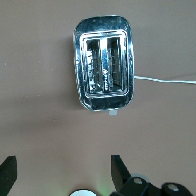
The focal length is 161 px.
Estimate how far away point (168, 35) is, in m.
0.57
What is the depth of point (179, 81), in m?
0.61
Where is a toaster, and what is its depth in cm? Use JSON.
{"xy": [104, 62], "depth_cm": 42.1}
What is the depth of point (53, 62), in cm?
59.5
